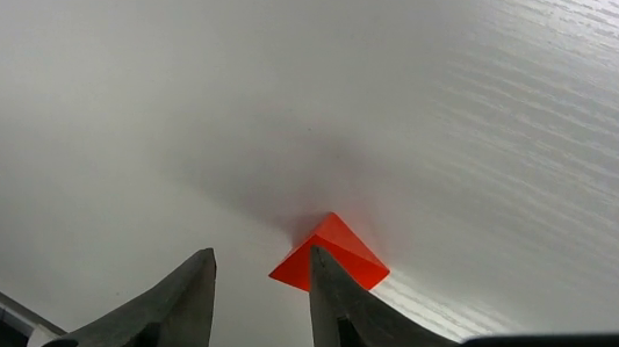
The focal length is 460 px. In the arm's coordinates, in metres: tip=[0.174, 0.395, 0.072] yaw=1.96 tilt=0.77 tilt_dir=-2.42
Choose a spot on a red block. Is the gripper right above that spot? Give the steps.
Red block: at (333, 236)
Spot straight below the gripper: (298, 228)
Error right in the image ≈ 0.018 m
Error up in the image ≈ 0.001 m
Image right, in the arm's axes = (cos(yaw), sin(yaw)) = (cos(1.96), sin(1.96)) = (-0.379, 0.925)
Image up, in the arm's axes = (-sin(yaw), cos(yaw)) = (-0.925, -0.379)
Move = error right × image right + error up × image up = 0.018 × (-0.379, 0.925) + 0.001 × (-0.925, -0.379) = (-0.008, 0.016) m
New position = tip + move = (0.174, 0.395) + (-0.008, 0.016) = (0.166, 0.411) m
Length of the move = √((-0.008)² + 0.016²) = 0.018 m
Lined up (within 0.02 m)? 0.018 < 0.02, so yes
